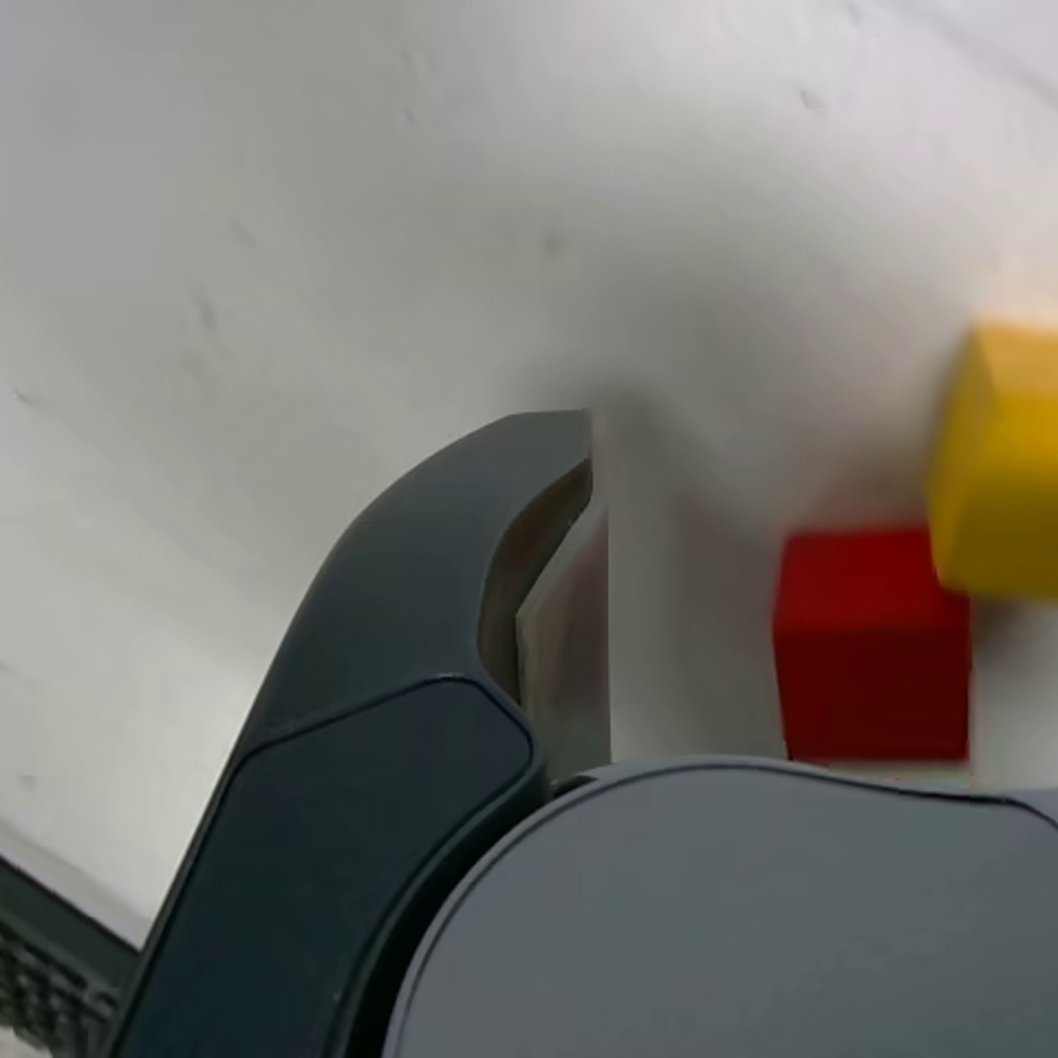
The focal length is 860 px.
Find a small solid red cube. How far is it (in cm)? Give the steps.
Position in the image: (873, 649)
Endpoints: (774, 645), (970, 645)
Span in the image = 970 − 774 = 196 px
Actual span ≈ 3.7 cm
Depth = focal length × actual span / span in the image = 860 × 3.7 / 196 = 16.2 cm
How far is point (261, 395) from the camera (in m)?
0.224
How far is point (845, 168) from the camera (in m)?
0.163
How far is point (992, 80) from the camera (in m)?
0.150
